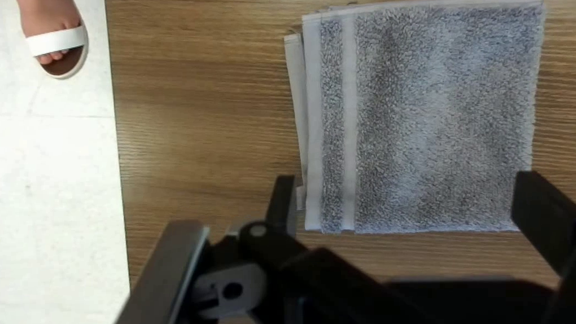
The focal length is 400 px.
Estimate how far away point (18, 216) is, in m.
1.20
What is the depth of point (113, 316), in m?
1.24
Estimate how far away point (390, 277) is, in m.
0.34
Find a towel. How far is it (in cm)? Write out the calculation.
Location: (423, 65)
Endpoints: (423, 1), (426, 231)
Span in the image = √((426 - 423)² + (231 - 1)²) = 230 px
Physical span ≈ 15.4 cm
Depth = focal length × physical span / span in the image = 400 × 15.4 / 230 = 26.8 cm
